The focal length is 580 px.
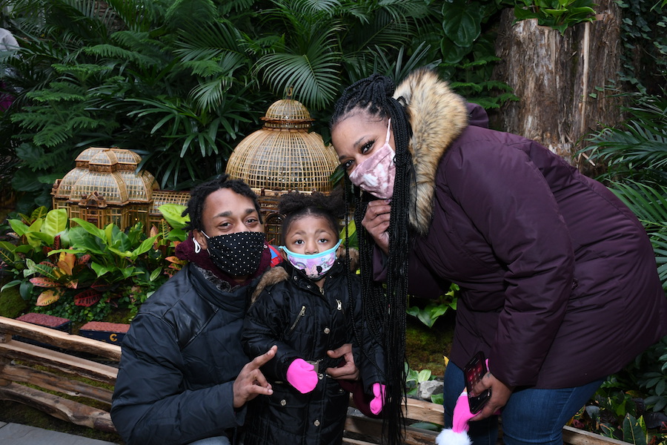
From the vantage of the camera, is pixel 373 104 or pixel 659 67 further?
pixel 659 67

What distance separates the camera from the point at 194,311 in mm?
2365

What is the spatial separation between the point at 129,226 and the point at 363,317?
3.83 meters

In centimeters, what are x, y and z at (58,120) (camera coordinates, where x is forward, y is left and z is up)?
(634, 302, 112)

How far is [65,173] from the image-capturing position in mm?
6535

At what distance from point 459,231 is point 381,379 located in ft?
2.64

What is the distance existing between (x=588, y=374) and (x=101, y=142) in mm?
6401

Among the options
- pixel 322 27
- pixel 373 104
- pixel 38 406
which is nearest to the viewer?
pixel 373 104

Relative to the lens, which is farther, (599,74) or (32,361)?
(599,74)

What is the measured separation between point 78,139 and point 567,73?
5454 mm

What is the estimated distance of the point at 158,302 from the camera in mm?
2342

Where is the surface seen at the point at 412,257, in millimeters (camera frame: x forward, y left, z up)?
(2199, -301, -134)

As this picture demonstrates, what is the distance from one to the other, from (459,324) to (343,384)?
22.7 inches

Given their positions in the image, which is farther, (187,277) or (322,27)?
(322,27)

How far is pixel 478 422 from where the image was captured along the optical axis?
2344mm

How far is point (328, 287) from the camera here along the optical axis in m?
2.49

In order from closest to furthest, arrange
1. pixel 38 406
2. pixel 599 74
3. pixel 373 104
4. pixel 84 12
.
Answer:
1. pixel 373 104
2. pixel 38 406
3. pixel 599 74
4. pixel 84 12

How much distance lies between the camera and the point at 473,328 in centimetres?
214

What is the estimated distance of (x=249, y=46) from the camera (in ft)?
20.0

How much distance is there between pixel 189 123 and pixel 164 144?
19.3 inches

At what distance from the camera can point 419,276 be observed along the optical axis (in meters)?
2.24

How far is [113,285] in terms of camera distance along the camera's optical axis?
16.5ft

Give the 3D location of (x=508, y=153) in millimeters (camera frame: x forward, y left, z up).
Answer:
(1735, -527, 208)
